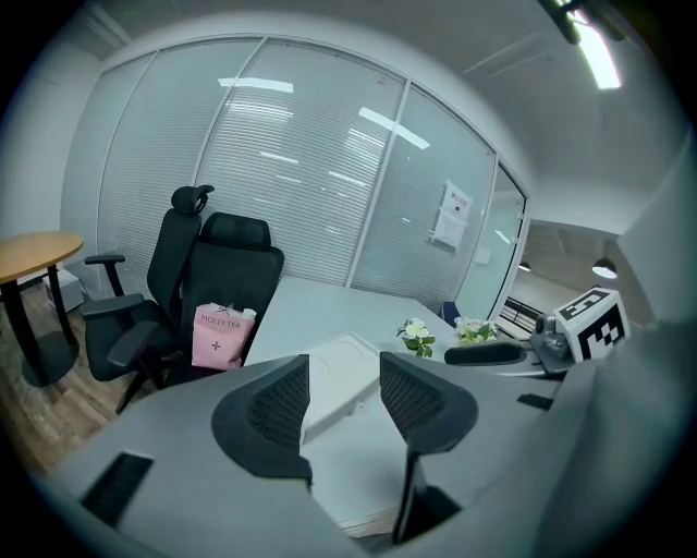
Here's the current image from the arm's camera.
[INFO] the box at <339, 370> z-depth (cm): 30
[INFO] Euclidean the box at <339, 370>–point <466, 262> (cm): 156
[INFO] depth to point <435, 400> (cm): 5
